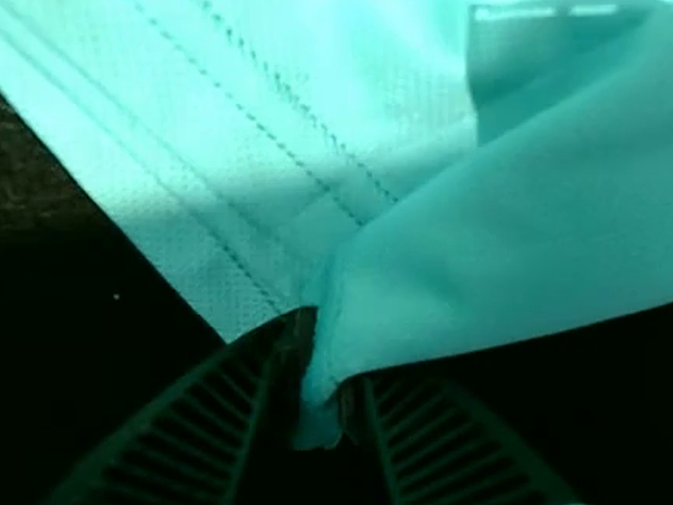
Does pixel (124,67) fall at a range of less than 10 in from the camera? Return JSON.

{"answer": true}

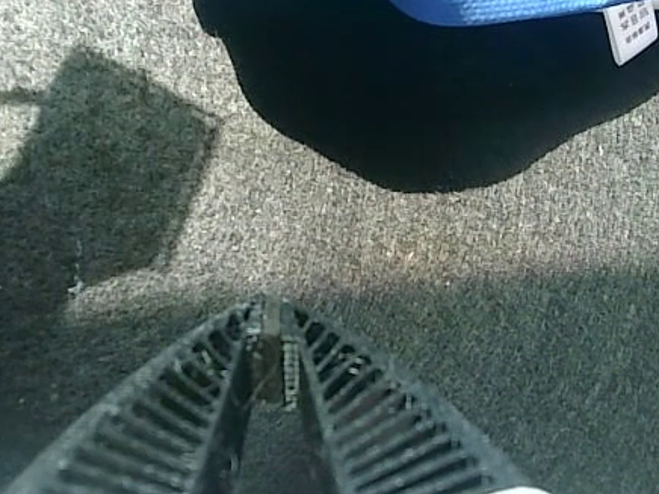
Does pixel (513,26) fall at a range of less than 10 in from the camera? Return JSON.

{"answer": true}

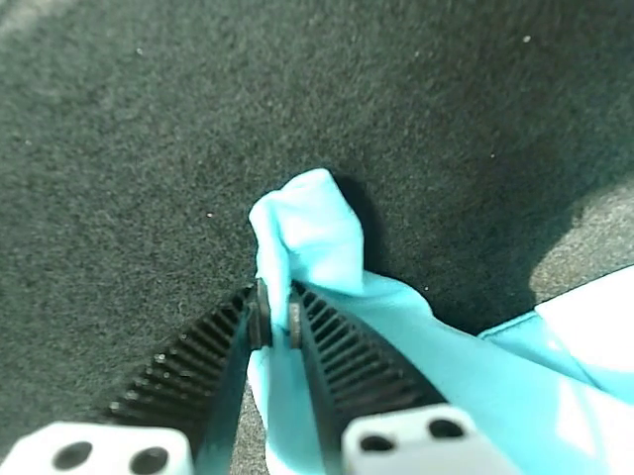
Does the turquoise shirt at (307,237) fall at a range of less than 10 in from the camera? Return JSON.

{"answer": true}

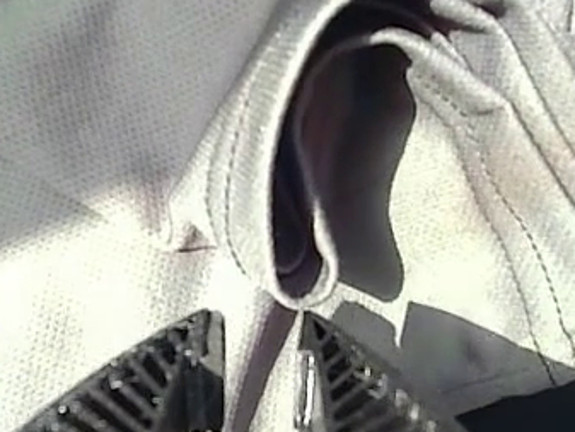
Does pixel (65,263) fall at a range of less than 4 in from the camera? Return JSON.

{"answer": false}

